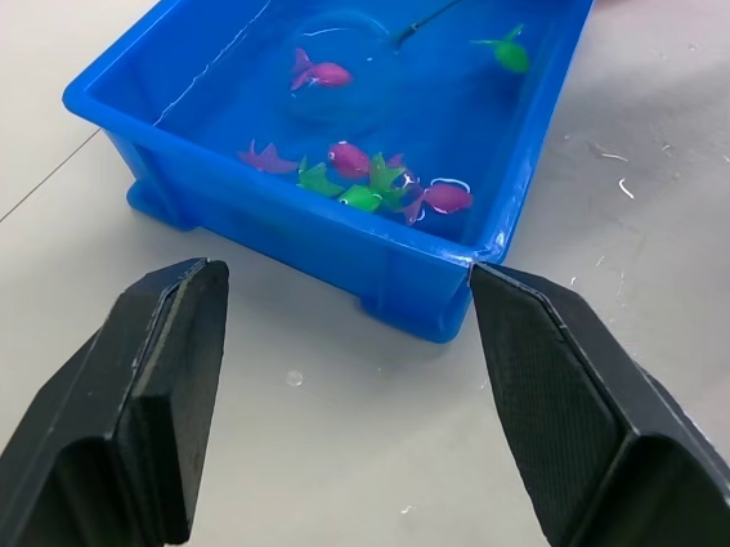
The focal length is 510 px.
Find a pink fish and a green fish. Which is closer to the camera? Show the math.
Pink fish: pixel (327, 75), depth ≈ 30.2 cm
Green fish: pixel (313, 178), depth ≈ 26.3 cm
Compare the depths: 26.3 < 30.2
Closer to the camera: green fish
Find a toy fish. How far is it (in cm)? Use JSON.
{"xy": [447, 197], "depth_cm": 25.8}
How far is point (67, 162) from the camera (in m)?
0.296
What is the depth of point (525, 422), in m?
0.075
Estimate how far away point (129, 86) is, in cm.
24.0
